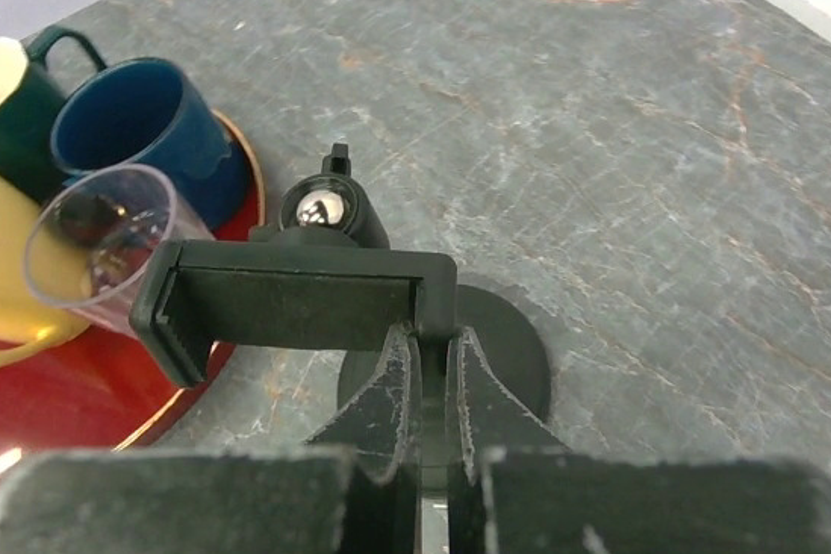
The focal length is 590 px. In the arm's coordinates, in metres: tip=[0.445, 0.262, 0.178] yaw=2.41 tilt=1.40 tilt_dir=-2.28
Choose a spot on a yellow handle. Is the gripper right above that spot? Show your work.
Yellow handle: at (50, 336)
Going straight down, the gripper lands at: (439, 344)
Error right in the image ≈ -0.259 m
Error up in the image ≈ 0.083 m
Image right, in the arm's axes = (cos(yaw), sin(yaw)) = (cos(2.41), sin(2.41)) = (-0.744, 0.668)
Image up, in the arm's axes = (-sin(yaw), cos(yaw)) = (-0.668, -0.744)
Move = error right * image right + error up * image up = -0.259 * (-0.744, 0.668) + 0.083 * (-0.668, -0.744) = (0.137, -0.235) m
Target = tip + move = (0.445, 0.262) + (0.137, -0.235) = (0.582, 0.027) m
Length of the move = sqrt(0.137^2 + (-0.235)^2) = 0.272 m
Lined up (within 0.02 m)? 0.272 >= 0.02, so no
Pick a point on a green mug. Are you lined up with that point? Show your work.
Green mug: at (14, 100)
Going straight down, the gripper lands at: (439, 344)
Error right in the image ≈ -0.254 m
Error up in the image ≈ 0.191 m
Image right, in the arm's axes = (cos(yaw), sin(yaw)) = (cos(2.41), sin(2.41)) = (-0.744, 0.668)
Image up, in the arm's axes = (-sin(yaw), cos(yaw)) = (-0.668, -0.744)
Move = error right * image right + error up * image up = -0.254 * (-0.744, 0.668) + 0.191 * (-0.668, -0.744) = (0.061, -0.312) m
Target = tip + move = (0.445, 0.262) + (0.061, -0.312) = (0.506, -0.050) m
Length of the move = sqrt(0.061^2 + (-0.312)^2) = 0.318 m
Lined up (within 0.02 m)? 0.318 >= 0.02, so no
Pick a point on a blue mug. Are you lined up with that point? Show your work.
Blue mug: at (141, 112)
Going straight down, the gripper lands at: (439, 344)
Error right in the image ≈ -0.216 m
Error up in the image ≈ 0.223 m
Image right, in the arm's axes = (cos(yaw), sin(yaw)) = (cos(2.41), sin(2.41)) = (-0.744, 0.668)
Image up, in the arm's axes = (-sin(yaw), cos(yaw)) = (-0.668, -0.744)
Move = error right * image right + error up * image up = -0.216 * (-0.744, 0.668) + 0.223 * (-0.668, -0.744) = (0.012, -0.310) m
Target = tip + move = (0.445, 0.262) + (0.012, -0.310) = (0.457, -0.048) m
Length of the move = sqrt(0.012^2 + (-0.310)^2) = 0.310 m
Lined up (within 0.02 m)? 0.310 >= 0.02, so no
